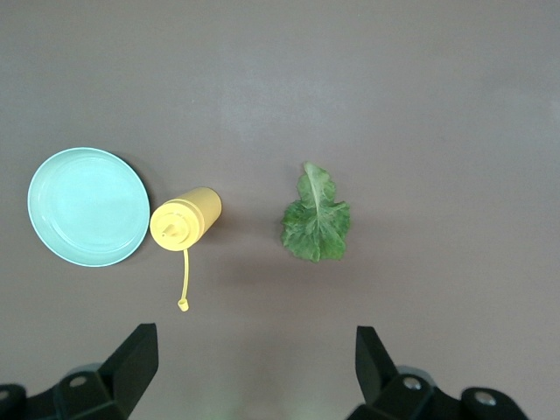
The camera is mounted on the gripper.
Query: If something is placed just left of the green lettuce leaf in the picture, is it on the side of the green lettuce leaf that faces the yellow squeeze bottle located at (179, 222)?
(1) no (2) yes
Result: (2) yes
Query: With image x growing to the right, if the target is the green lettuce leaf and the gripper is at the yellow squeeze bottle located at (179, 222), is the error (target x minus gripper x) positive or negative?
(1) positive (2) negative
Result: (1) positive
